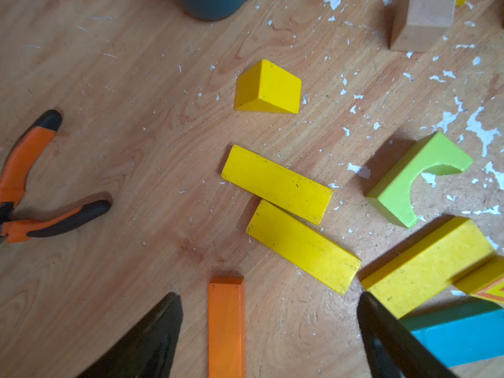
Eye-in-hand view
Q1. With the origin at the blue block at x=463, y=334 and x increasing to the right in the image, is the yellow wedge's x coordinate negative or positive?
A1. negative

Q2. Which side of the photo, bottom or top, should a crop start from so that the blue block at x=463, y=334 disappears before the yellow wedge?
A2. bottom

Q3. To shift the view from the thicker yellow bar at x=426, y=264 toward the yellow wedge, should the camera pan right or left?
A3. left

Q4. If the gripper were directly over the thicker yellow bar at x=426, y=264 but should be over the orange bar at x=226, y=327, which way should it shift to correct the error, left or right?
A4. left

